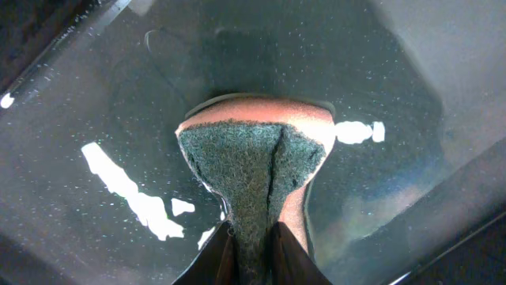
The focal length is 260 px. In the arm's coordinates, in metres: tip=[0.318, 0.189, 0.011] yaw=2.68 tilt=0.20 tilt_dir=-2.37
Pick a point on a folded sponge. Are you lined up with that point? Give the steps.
Folded sponge: at (253, 158)
Going straight down, the gripper lands at: (249, 211)
Error right in the image ≈ 0.000 m
Error up in the image ≈ 0.034 m
Image right, in the arm's axes = (cos(yaw), sin(yaw)) = (cos(2.68), sin(2.68)) = (-0.895, 0.445)
Image up, in the arm's axes = (-sin(yaw), cos(yaw)) = (-0.445, -0.895)
Move = error right × image right + error up × image up = 0.000 × (-0.895, 0.445) + 0.034 × (-0.445, -0.895) = (-0.015, -0.030) m
New position = tip + move = (0.318, 0.189) + (-0.015, -0.030) = (0.303, 0.159) m
Distance to move = √((-0.015)² + (-0.030)²) = 0.034 m
Lined up (within 0.02 m)? 0.034 ≥ 0.02, so no
